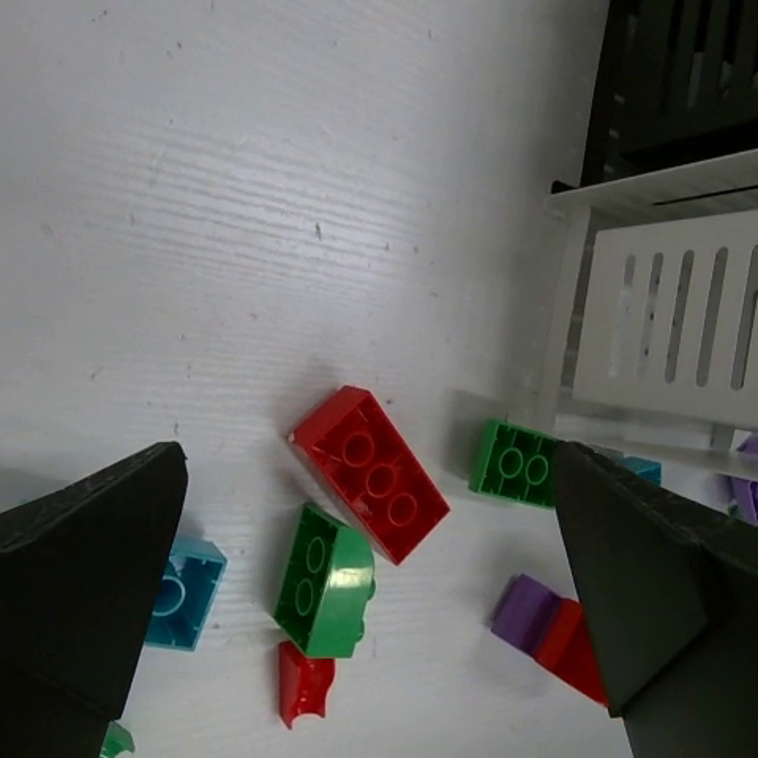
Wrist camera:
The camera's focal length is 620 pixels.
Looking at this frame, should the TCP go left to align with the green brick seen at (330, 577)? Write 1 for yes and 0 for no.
1

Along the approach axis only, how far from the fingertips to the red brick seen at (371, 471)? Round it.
0.04 meters

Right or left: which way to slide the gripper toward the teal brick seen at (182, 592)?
left

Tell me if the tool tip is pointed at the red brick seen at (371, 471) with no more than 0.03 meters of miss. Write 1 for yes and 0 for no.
0

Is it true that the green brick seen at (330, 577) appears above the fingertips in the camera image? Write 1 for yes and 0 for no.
0

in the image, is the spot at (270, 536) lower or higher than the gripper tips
lower

